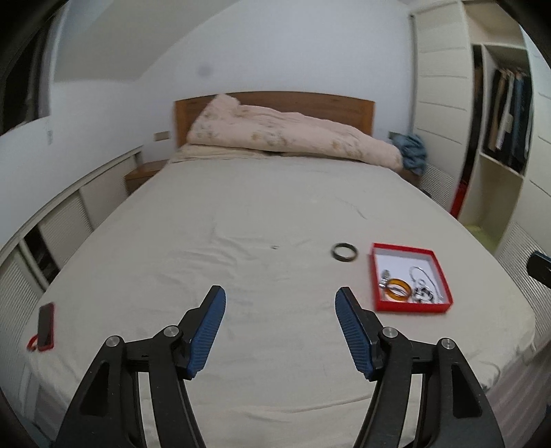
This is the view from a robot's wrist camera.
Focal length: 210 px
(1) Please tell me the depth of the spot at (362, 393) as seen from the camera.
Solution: ~25.8 cm.
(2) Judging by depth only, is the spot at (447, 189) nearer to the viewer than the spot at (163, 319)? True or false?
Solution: False.
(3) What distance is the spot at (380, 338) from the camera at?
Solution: ~6.9 cm.
